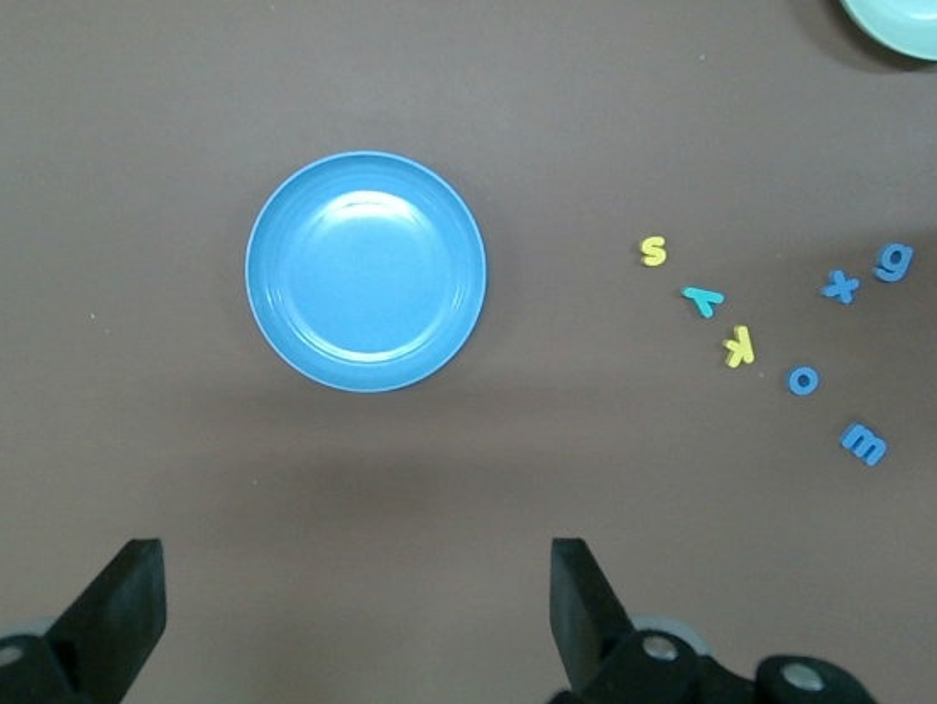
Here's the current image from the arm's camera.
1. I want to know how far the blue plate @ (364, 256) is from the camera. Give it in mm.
555 millimeters.
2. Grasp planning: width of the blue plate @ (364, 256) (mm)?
195 millimeters.
